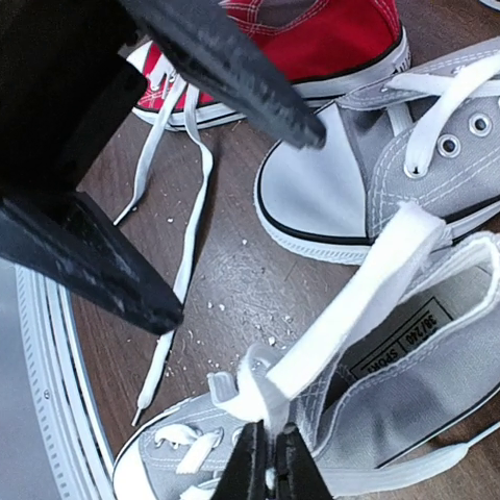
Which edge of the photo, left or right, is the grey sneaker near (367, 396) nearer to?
Right
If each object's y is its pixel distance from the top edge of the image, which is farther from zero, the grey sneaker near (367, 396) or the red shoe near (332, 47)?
The grey sneaker
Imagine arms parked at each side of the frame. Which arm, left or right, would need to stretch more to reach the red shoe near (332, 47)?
Left
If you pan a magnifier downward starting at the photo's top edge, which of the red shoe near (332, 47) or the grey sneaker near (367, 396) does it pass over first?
The red shoe
